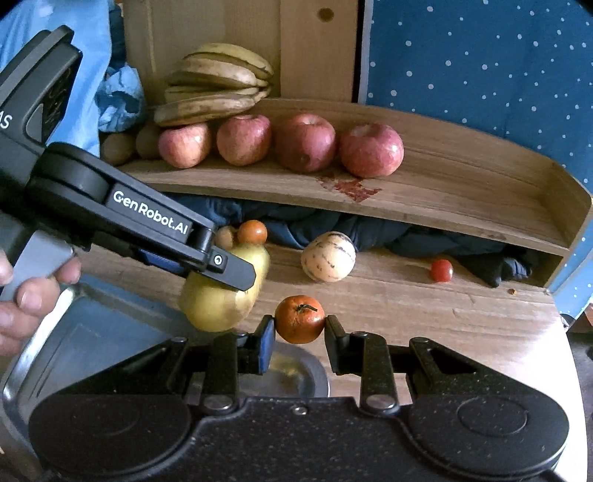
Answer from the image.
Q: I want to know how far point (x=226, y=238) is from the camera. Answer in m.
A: I'd estimate 0.286 m.
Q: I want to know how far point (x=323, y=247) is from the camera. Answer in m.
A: I'd estimate 0.242 m.
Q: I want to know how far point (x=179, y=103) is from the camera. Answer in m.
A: I'd estimate 0.247 m.
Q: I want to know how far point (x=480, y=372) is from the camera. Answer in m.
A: I'd estimate 0.062 m.
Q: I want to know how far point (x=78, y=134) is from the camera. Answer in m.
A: I'd estimate 0.252 m.
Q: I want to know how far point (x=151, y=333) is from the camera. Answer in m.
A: I'd estimate 0.215 m.
